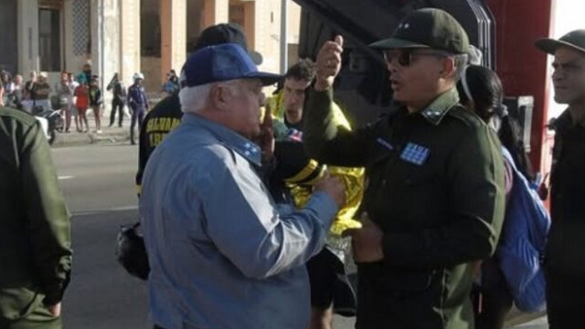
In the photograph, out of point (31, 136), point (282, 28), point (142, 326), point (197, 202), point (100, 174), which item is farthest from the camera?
point (282, 28)

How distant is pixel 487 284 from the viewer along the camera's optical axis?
3.91 metres

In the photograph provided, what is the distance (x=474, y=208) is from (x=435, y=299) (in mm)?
349

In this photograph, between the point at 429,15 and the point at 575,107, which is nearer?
the point at 429,15

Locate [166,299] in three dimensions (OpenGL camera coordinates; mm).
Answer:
(-391, -420, -2866)

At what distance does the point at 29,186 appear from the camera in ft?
11.5

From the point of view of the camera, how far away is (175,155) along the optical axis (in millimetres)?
2774

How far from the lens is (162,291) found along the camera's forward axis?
289cm

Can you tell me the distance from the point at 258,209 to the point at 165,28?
31.5m

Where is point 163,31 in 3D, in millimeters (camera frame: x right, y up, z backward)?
(-4712, 4846, -33590)

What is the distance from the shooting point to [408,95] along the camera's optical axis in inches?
125

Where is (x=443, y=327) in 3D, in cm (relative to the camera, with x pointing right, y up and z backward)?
(51, -55, -310)

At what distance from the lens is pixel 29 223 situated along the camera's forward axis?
3.57m

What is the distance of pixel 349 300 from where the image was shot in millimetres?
4667

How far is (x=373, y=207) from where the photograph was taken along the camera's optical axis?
322cm

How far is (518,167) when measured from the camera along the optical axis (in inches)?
165

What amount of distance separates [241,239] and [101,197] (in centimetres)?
990

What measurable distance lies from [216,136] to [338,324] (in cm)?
399

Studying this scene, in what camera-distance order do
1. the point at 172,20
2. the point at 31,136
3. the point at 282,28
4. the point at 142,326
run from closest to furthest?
1. the point at 31,136
2. the point at 142,326
3. the point at 282,28
4. the point at 172,20

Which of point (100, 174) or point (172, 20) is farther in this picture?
point (172, 20)

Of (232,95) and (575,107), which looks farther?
(575,107)

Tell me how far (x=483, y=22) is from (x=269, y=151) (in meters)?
2.94

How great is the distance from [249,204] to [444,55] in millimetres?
931
